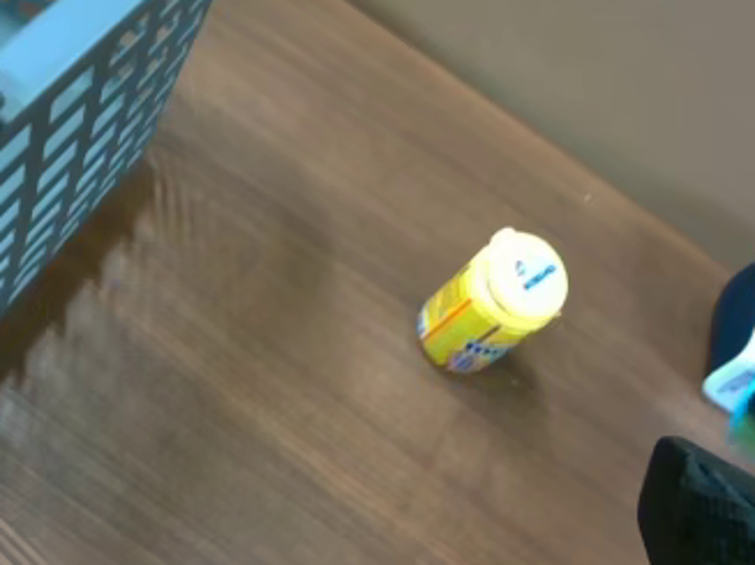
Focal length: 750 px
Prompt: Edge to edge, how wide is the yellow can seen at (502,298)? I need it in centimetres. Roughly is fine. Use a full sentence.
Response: A gripper closing on the yellow can seen at (502,298) needs an opening of about 5 centimetres.

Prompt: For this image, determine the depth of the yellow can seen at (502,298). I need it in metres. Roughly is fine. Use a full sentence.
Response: In this image, the depth of the yellow can seen at (502,298) is roughly 0.42 metres.

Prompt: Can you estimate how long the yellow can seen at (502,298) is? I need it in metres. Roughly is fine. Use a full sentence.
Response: At its longest, the yellow can seen at (502,298) measures roughly 0.11 metres.

